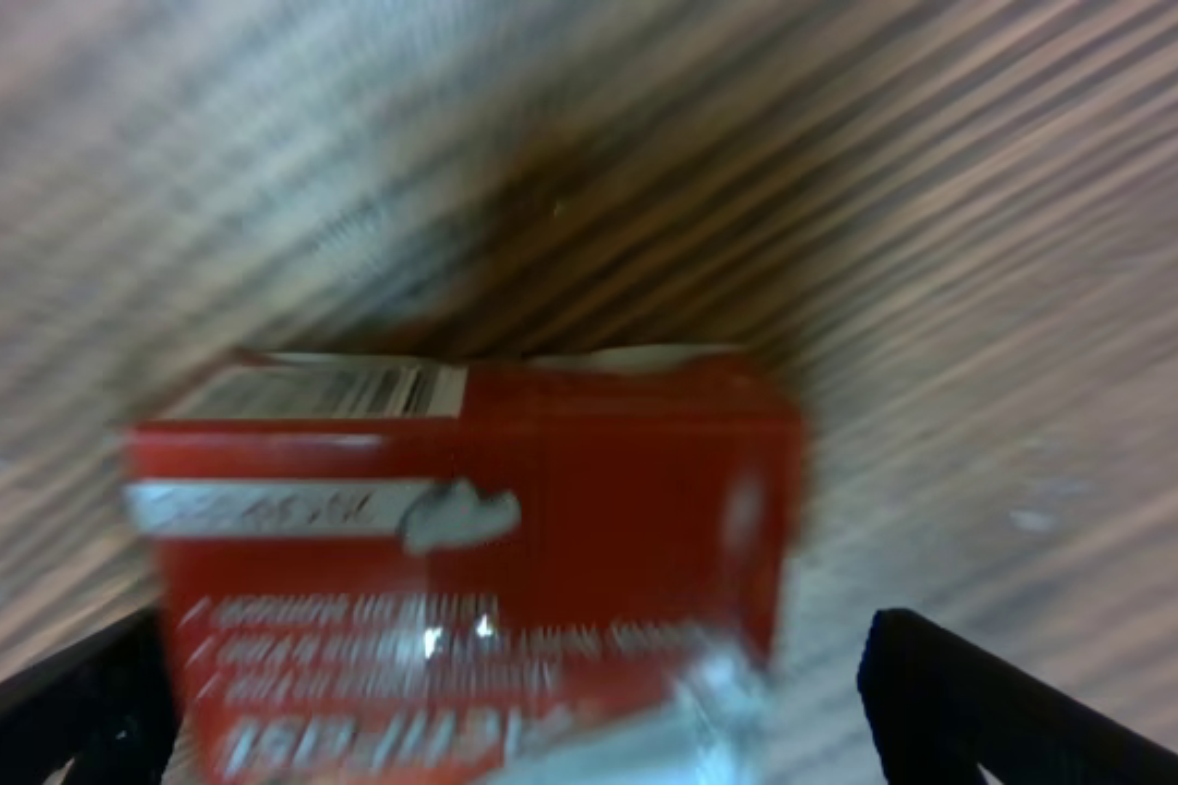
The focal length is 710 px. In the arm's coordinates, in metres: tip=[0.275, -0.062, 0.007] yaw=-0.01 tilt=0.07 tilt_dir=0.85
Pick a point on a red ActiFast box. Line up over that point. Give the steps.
Red ActiFast box: at (470, 544)
Going straight down, the gripper lands at: (513, 649)
Gap right in the picture ≈ -0.005 m
Gap up in the picture ≈ 0.025 m
Picture right, in the arm's axes = (cos(yaw), sin(yaw)) = (cos(-0.01), sin(-0.01)) = (1.000, -0.010)
Picture up, in the arm's axes = (-sin(yaw), cos(yaw)) = (0.010, 1.000)
Move = gap right × picture right + gap up × picture up = -0.005 × (1.000, -0.010) + 0.025 × (0.010, 1.000) = (-0.005, 0.025) m
Goal = tip + move = (0.275, -0.062) + (-0.005, 0.025) = (0.270, -0.037) m
Distance to move = √((-0.005)² + 0.025²) = 0.025 m
Lined up before the move (within 0.02 m)? 0.025 ≥ 0.02, so no
